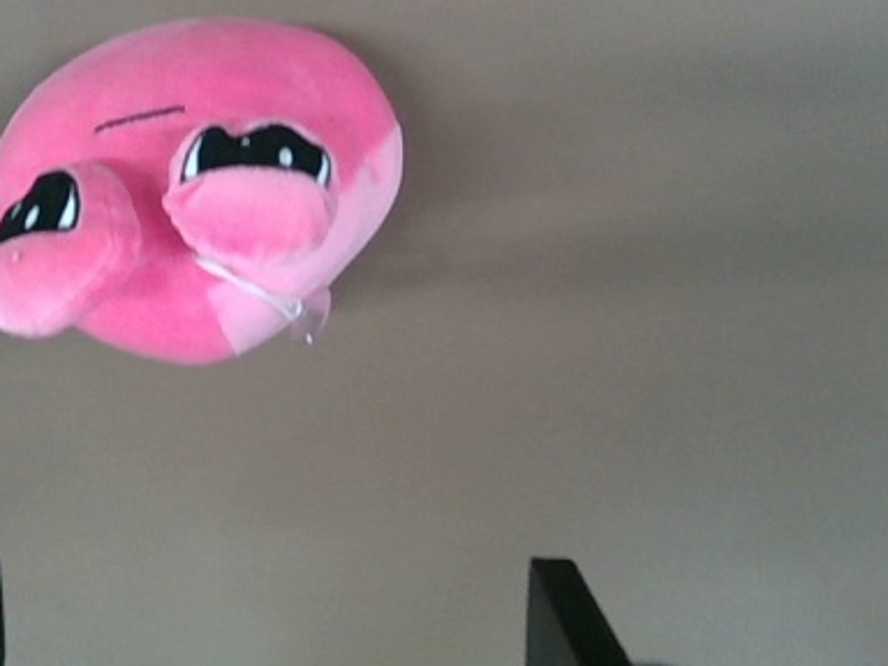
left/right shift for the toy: Left by 3.5 centimeters
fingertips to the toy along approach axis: 12.7 centimeters
